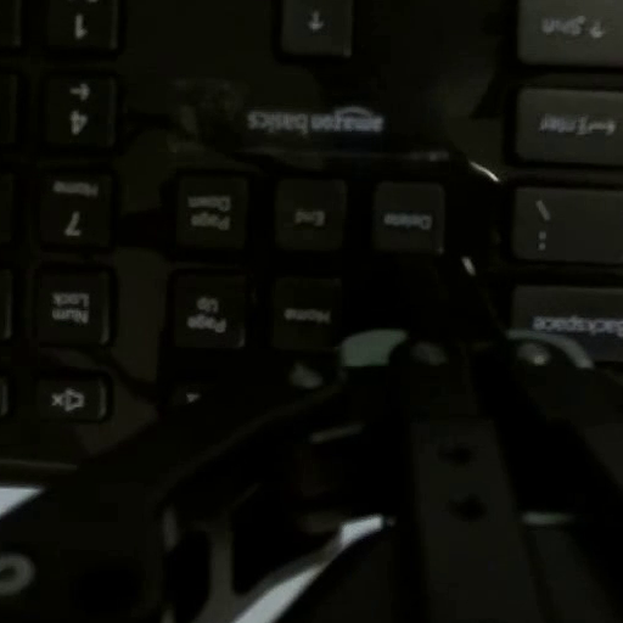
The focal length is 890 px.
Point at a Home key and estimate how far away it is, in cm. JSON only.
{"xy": [307, 314], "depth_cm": 17.3}
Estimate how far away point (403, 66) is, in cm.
17.4
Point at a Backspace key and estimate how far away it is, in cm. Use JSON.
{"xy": [594, 325], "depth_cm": 17.2}
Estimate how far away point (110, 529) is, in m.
0.092
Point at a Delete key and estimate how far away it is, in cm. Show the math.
Pixel: (408, 218)
Edge pixels: (372, 217), (443, 219)
Size in the image = √((443 − 372)² + (219 − 217)²) = 71 px
Actual size ≈ 1.4 cm
Depth = focal length × actual size / size in the image = 890 × 1.4 / 71 = 17.5 cm
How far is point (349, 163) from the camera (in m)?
0.175
